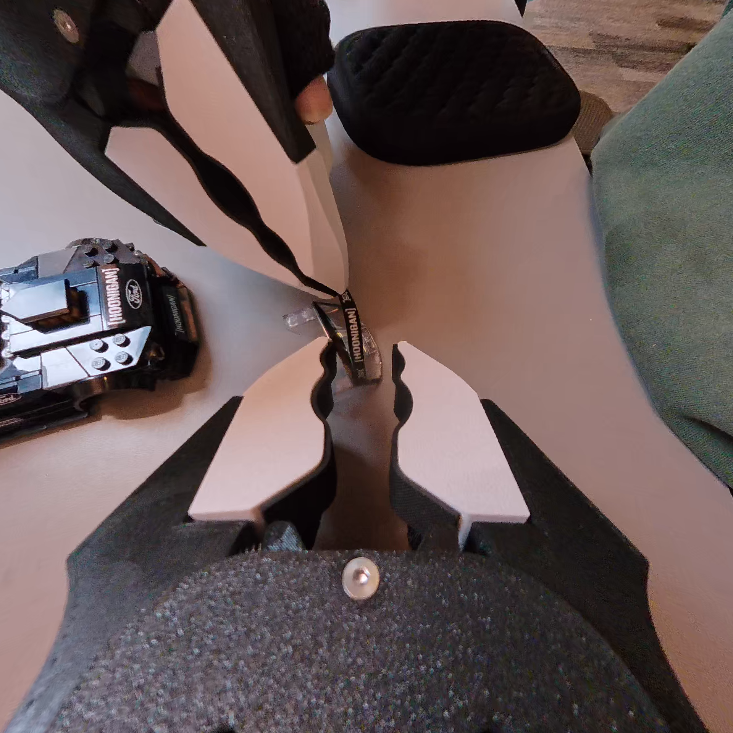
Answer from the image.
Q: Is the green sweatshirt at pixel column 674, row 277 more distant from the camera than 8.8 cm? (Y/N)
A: Y.
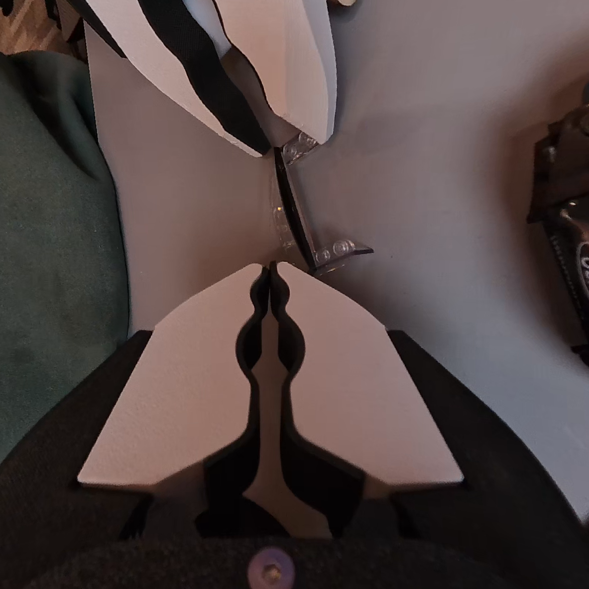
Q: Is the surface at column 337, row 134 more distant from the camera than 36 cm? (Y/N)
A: N.
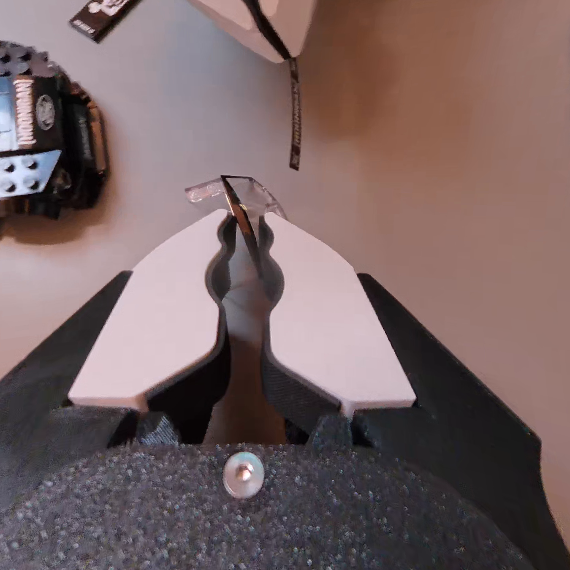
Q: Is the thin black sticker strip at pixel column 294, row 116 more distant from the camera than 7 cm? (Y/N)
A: Y.
